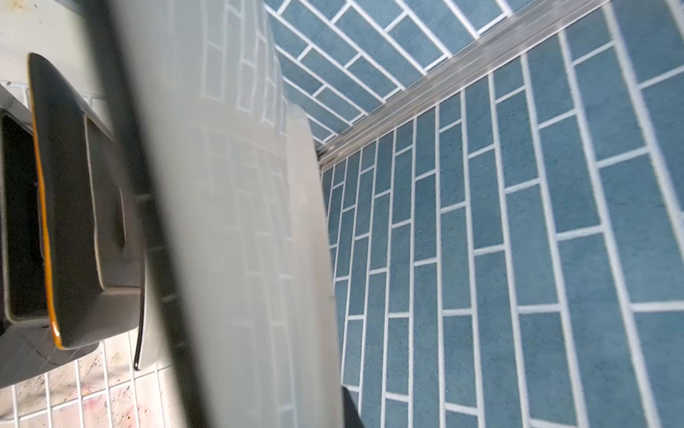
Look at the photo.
Question: Tell me how far into the scene the spot at x=520, y=211 sits, measured from the camera. Tell me briefly.
Answer: The spot at x=520, y=211 appears at a camera distance of 37.8cm.

Question: In this picture, how far from the camera is the spot at x=672, y=405? Tell me briefly.
Answer: The spot at x=672, y=405 has a depth from the camera of 25.3cm.

Question: Length of the straight line joining the spot at x=520, y=211 and the spot at x=94, y=302? Tell me briefly.
Answer: Between the spot at x=520, y=211 and the spot at x=94, y=302, the distance is 40.9cm.

Question: How far is the spot at x=362, y=3 from where the picture was taken? Tell me briefly.
Answer: From the lens, the spot at x=362, y=3 is about 42.6cm away.

Question: What's the distance from my viewpoint to the spot at x=446, y=228? Tell me briefly.
Answer: The spot at x=446, y=228 has a depth from the camera of 43.8cm.

Question: What is the depth value of the spot at x=678, y=242? Tell me briefly.
Answer: The spot at x=678, y=242 lies at roughly 28.2cm from the camera.

Question: What's the 3D distance the spot at x=371, y=24 to the spot at x=672, y=405? Tell me briefly.
Answer: The actual distance between the spot at x=371, y=24 and the spot at x=672, y=405 is close to 46.3cm.

Question: Report the point-to-point distance between the spot at x=362, y=3 and the spot at x=446, y=228. Tell me briefly.
Answer: The vector from the spot at x=362, y=3 to the spot at x=446, y=228 has a length of 29.3cm.

